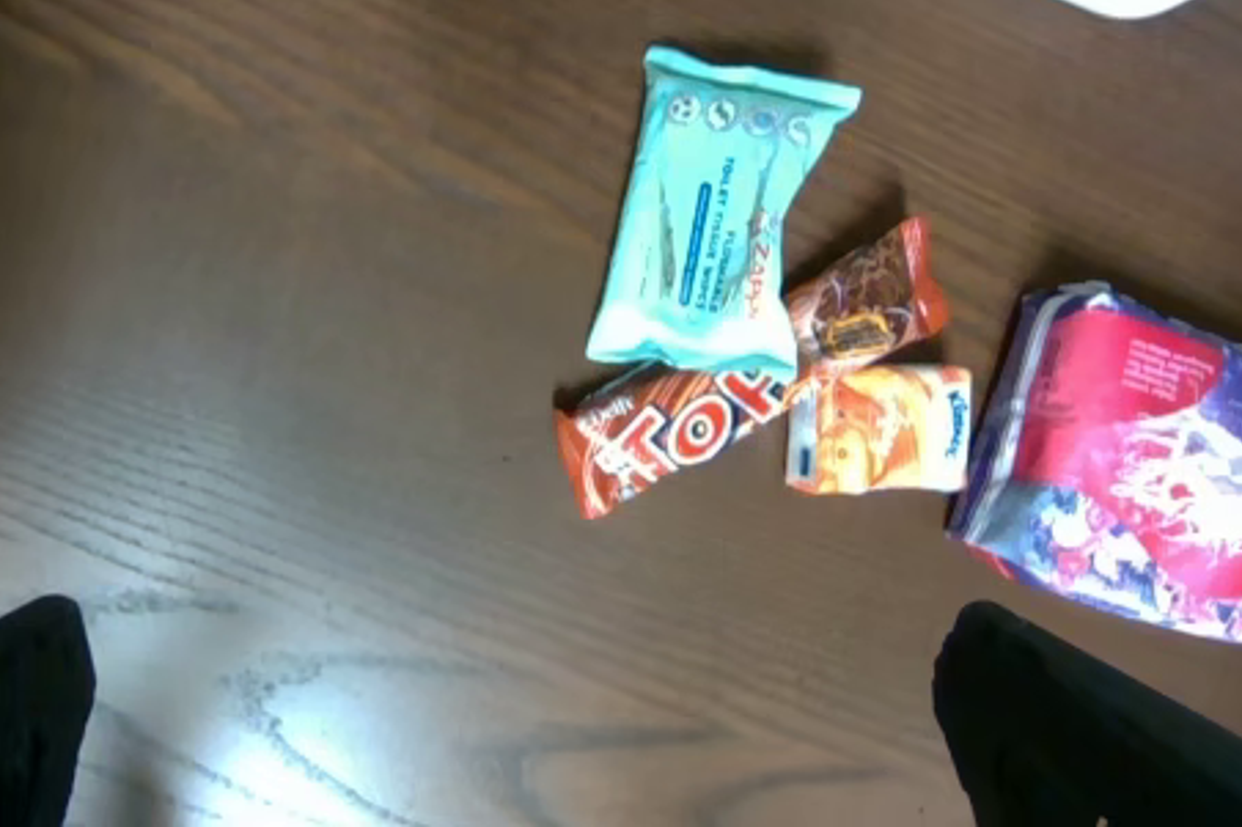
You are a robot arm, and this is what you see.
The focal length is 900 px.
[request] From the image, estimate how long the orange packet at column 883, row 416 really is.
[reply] 0.073m
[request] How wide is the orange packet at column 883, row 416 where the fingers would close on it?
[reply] 0.051m
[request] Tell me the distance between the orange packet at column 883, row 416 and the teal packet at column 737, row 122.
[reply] 0.137m
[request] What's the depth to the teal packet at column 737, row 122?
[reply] 0.346m
